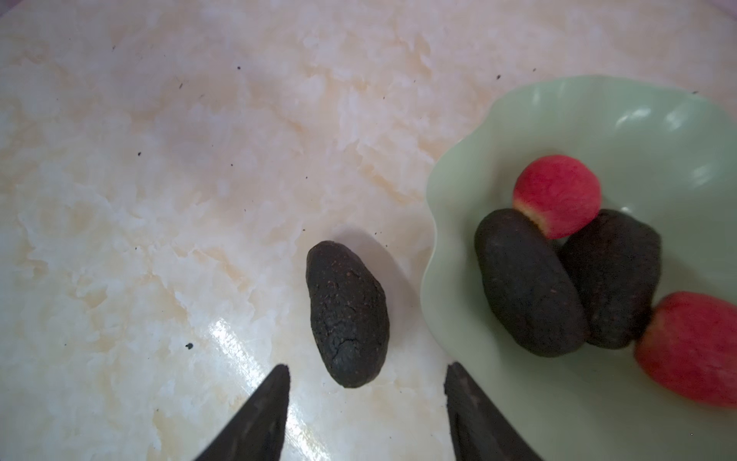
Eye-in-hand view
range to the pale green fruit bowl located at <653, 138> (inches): 6.8
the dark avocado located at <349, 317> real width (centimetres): 4.9
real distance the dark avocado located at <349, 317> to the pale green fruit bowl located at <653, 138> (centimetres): 22.9
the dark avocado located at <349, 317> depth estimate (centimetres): 15.6
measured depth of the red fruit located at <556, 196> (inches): 6.6
